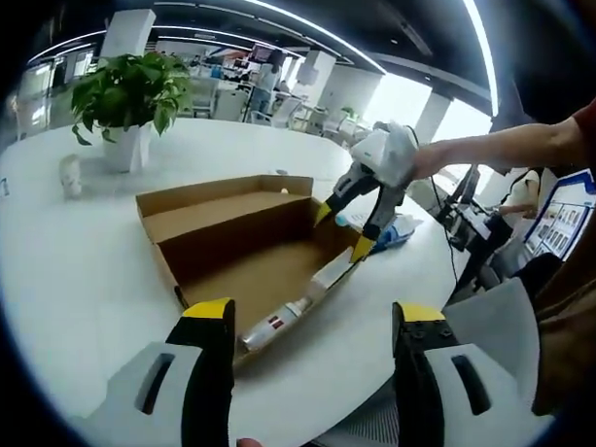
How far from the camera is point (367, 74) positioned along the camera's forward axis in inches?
190.10

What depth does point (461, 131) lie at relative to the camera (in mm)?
3504

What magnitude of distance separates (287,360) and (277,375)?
0.089 feet

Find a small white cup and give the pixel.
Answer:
[72,176]

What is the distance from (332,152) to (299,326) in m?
1.01

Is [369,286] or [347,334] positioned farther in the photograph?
[369,286]

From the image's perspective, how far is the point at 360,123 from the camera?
4.11 metres

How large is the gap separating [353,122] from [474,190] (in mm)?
3416

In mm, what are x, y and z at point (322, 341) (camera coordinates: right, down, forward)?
(33, 172, 262)

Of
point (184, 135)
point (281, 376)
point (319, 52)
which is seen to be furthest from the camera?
point (319, 52)

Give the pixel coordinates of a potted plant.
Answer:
[127,100]

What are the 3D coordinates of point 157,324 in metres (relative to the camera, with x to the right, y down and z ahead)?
(-0.181, 0.130, 0.195)

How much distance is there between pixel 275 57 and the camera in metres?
2.42

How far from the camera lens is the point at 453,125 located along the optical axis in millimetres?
3613

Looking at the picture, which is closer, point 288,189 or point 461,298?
point 288,189

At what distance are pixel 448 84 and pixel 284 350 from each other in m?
6.19

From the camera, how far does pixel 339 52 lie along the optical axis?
14.847ft

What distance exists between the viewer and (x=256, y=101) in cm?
264.0

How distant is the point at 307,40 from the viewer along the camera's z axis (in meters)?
4.14
